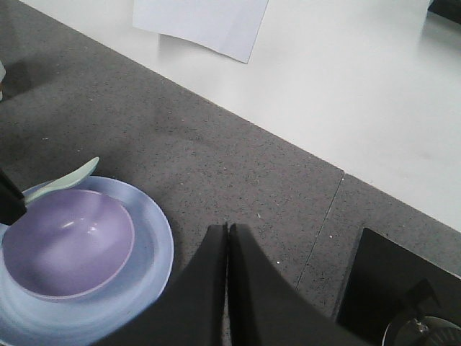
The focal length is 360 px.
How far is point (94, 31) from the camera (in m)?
0.76
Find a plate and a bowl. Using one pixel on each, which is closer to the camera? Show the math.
Plate: pixel (32, 321), depth: about 37.0 cm
Bowl: pixel (69, 245), depth: about 43.5 cm
Compare the depths: 37.0 < 43.5
Answer: plate
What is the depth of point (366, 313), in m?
0.46
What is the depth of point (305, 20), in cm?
53.6
